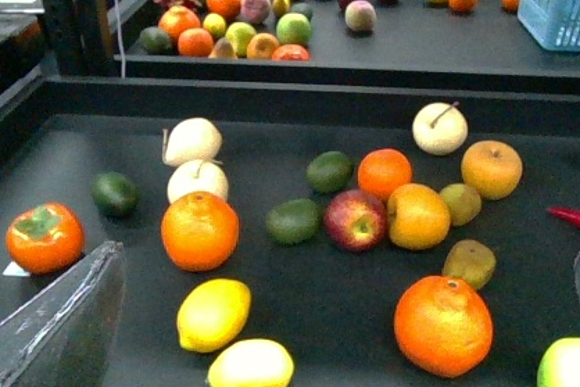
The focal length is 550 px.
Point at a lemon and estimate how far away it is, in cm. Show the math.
Position in the image: (212, 314)
Edge pixels: (213, 279), (213, 350)
Size in the image = 350 - 279 = 71 px
True size ≈ 7.8 cm
Depth = focal length · true size / size in the image = 550 · 7.8 / 71 = 60.4 cm
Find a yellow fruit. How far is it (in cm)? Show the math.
Position in the image: (419, 219)
Edge pixels: (419, 183), (419, 248)
Size in the image = 248 - 183 = 65 px
True size ≈ 9.0 cm
Depth = focal length · true size / size in the image = 550 · 9.0 / 65 = 76.2 cm
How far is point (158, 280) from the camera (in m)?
0.682
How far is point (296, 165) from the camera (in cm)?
90.0
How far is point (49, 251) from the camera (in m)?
0.677
